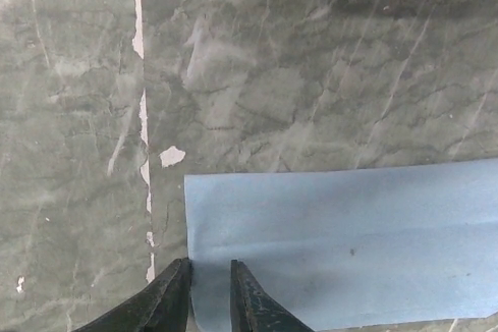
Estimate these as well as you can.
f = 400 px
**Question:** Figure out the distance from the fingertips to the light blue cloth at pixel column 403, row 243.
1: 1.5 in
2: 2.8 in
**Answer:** 2

